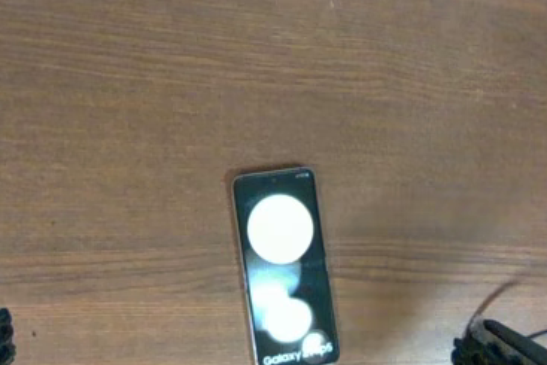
(1) How should I move, left or right, to get my gripper in line with the phone at pixel (295,346)?
1: left
2: right
Solution: 2: right
(2) How much distance separates the camera from the phone at pixel (295,346)?
1: 0.395 m
2: 0.082 m
3: 0.180 m
Solution: 1: 0.395 m
(3) In the eye-in-hand camera, how far vertically is the phone at pixel (295,346) from the gripper's approach line?
1: 0.231 m up
2: 0.231 m down
Solution: 2: 0.231 m down
